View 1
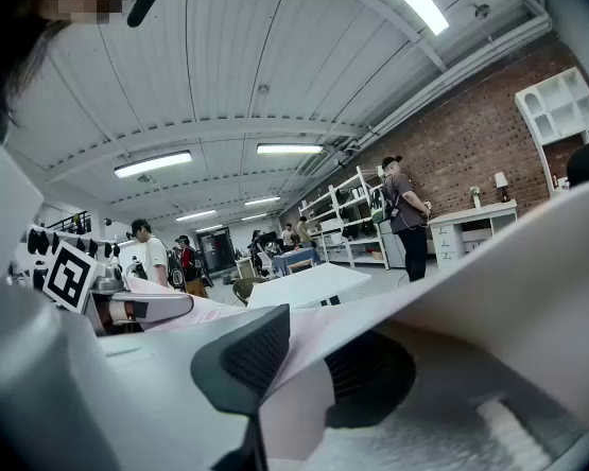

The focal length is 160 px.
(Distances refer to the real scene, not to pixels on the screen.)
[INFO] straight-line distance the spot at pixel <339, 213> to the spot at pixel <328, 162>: 4.2 ft
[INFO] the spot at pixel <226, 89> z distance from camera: 4.6 ft
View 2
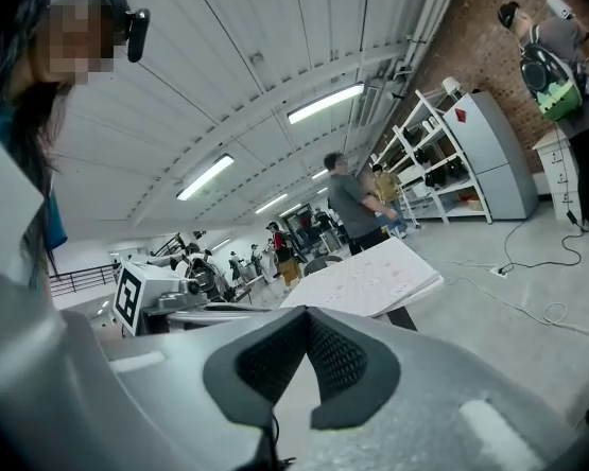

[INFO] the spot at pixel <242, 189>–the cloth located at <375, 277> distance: 12.8 ft
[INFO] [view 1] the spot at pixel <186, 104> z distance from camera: 4.5 ft
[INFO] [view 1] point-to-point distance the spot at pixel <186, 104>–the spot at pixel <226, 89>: 1.7 ft
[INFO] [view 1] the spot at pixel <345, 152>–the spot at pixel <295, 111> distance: 5.2 ft
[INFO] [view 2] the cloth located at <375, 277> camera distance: 2.0 ft
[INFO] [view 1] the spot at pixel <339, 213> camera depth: 11.4 ft
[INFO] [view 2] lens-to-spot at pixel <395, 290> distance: 1.4 ft
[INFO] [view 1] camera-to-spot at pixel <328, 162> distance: 11.8 ft
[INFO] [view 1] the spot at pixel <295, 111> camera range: 6.7 ft
